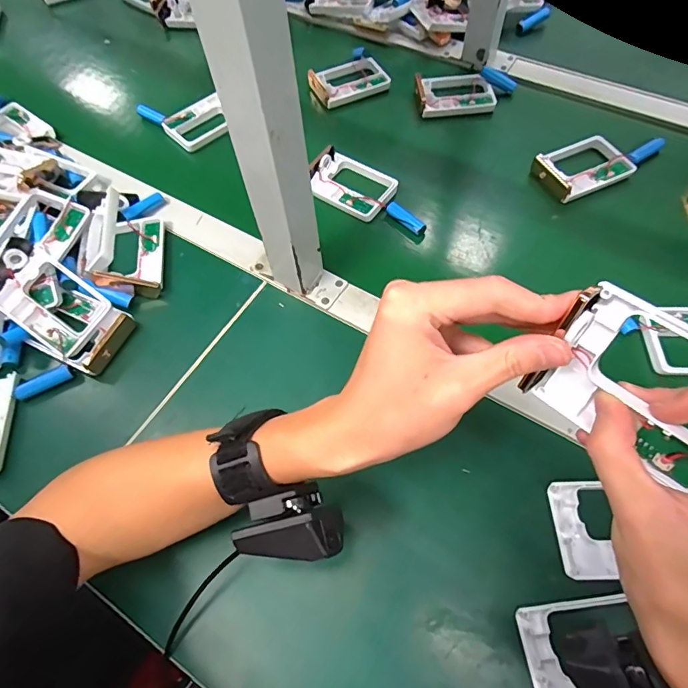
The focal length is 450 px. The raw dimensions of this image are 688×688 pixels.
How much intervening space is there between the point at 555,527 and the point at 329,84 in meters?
0.59

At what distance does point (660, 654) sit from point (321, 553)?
6.51 inches

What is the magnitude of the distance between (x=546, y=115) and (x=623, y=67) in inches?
16.74

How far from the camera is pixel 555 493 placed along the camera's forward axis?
360 millimetres

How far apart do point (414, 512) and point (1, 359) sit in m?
0.41

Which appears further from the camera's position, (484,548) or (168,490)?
(484,548)

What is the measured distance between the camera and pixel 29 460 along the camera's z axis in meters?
0.40

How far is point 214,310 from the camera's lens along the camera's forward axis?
460 mm

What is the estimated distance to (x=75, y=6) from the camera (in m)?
0.83

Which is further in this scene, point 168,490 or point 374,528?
point 374,528

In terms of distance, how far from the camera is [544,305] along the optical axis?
0.664ft

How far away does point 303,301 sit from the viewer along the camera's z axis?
1.512 feet

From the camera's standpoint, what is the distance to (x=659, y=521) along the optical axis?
188 millimetres

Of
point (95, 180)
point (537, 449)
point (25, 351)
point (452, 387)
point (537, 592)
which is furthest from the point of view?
point (95, 180)

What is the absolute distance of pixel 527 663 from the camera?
0.31 m

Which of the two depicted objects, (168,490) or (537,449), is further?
(537,449)

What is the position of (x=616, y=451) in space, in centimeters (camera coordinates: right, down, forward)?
(11.9, 4.7, 19.9)

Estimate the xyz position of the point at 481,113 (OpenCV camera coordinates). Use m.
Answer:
(0.182, -0.306, 0.603)

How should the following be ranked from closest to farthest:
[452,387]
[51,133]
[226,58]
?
[452,387]
[226,58]
[51,133]

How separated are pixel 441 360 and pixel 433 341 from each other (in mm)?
10

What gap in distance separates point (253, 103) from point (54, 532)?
292mm

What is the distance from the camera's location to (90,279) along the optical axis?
45.2cm

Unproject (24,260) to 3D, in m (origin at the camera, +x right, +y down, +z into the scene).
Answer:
(-0.308, -0.081, 0.438)
